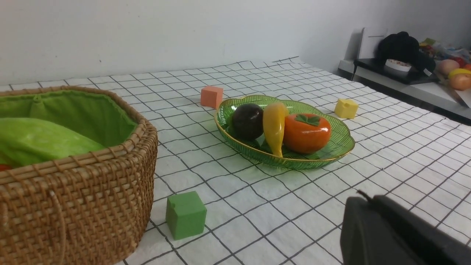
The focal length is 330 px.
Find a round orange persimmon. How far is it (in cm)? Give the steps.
Location: (306, 137)
Edge pixels: (305, 153), (309, 113)
Size in the image = √((309 - 305)² + (153 - 113)²) = 40 px
Actual size ≈ 6.8 cm
Depth = focal length × actual size / size in the image = 330 × 6.8 / 40 = 56.1 cm
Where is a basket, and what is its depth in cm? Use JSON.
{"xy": [77, 199], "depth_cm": 25.9}
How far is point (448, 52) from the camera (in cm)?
161.9
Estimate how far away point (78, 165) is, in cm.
25.9
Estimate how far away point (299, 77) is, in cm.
106.3
